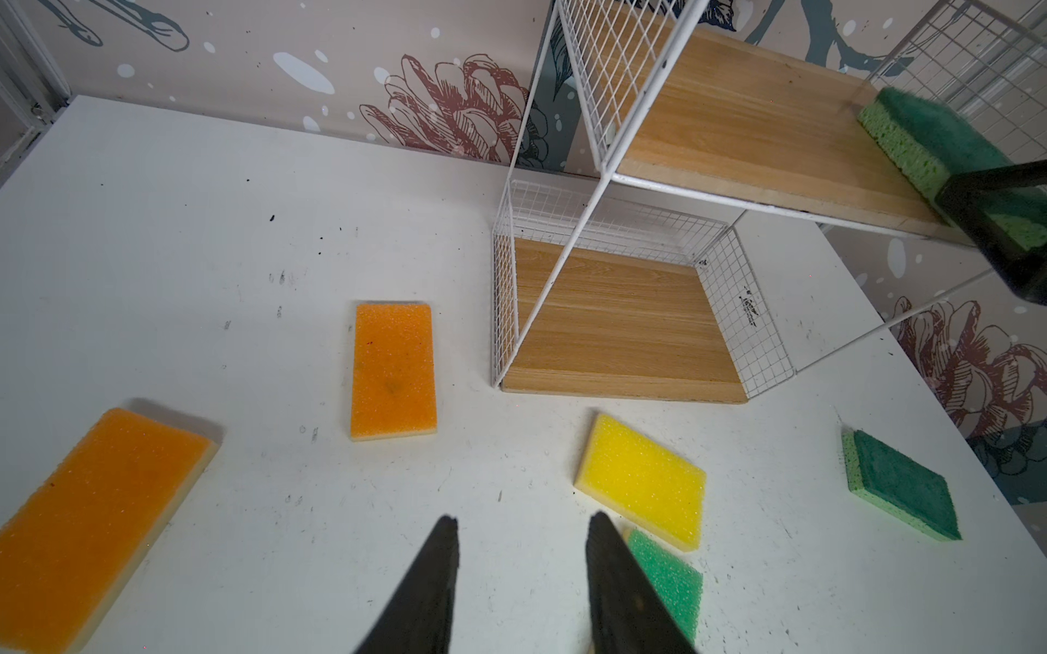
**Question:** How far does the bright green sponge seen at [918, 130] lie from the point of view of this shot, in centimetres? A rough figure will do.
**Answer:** 23 cm

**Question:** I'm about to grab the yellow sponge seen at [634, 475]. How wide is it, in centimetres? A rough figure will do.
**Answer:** 7 cm

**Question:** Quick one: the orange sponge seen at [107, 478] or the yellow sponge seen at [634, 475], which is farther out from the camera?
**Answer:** The yellow sponge

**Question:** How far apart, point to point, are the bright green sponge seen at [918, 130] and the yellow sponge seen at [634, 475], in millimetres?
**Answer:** 303 mm

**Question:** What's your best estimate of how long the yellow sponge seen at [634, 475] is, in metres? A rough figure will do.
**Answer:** 0.12 m

